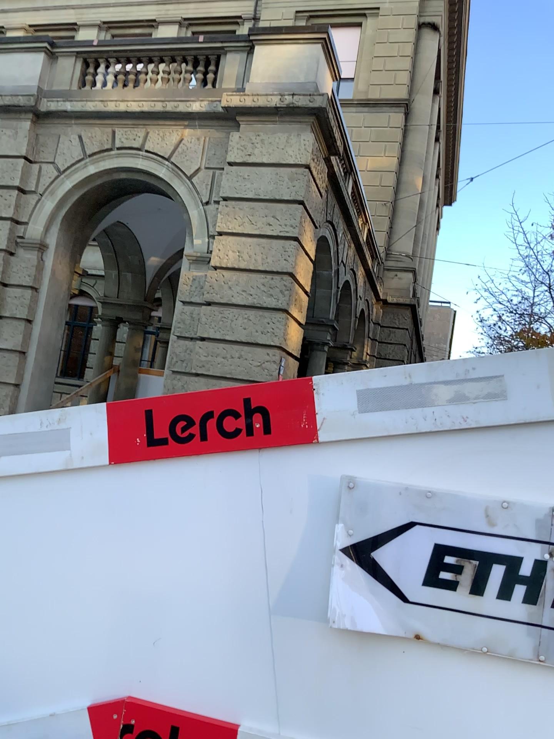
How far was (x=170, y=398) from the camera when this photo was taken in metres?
1.43

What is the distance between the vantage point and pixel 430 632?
1.24 m

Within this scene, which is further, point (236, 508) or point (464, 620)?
point (236, 508)

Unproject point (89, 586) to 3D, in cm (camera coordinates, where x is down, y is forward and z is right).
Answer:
(52, 143, -43)

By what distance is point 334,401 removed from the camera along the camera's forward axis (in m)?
1.35

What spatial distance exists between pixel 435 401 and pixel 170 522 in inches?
25.8

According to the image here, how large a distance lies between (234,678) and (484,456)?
718 millimetres

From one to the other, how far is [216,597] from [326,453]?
0.40m

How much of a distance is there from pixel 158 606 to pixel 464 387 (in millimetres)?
831

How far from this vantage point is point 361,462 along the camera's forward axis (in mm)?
1331

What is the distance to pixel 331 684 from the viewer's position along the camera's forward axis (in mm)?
1281

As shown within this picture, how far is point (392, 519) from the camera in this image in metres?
1.26

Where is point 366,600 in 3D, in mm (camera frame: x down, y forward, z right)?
(490, 1260, 186)

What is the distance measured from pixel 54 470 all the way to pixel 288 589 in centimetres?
63

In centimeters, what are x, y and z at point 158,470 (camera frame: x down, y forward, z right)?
(25, 143, -27)

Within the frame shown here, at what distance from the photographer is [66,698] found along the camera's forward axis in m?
1.41

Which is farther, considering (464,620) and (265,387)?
(265,387)

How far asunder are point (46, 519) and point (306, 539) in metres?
0.64

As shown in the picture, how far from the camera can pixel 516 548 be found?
3.92 ft

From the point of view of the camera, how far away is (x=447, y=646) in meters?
1.24
